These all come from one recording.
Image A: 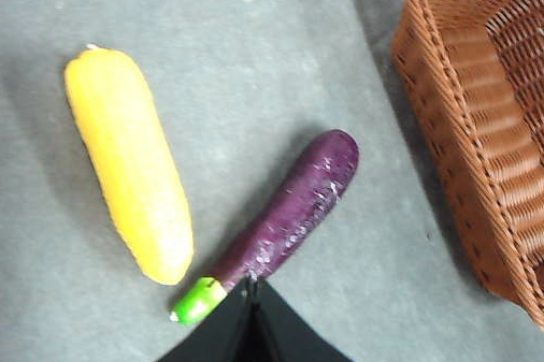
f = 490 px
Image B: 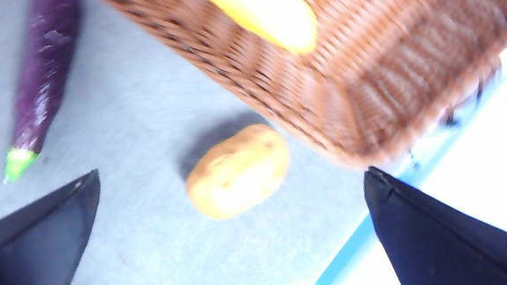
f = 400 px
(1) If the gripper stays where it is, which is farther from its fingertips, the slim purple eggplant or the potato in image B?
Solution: The slim purple eggplant.
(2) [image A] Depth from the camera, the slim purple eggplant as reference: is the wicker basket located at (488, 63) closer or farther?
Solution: Farther.
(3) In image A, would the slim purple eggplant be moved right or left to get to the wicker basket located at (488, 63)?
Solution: Right.
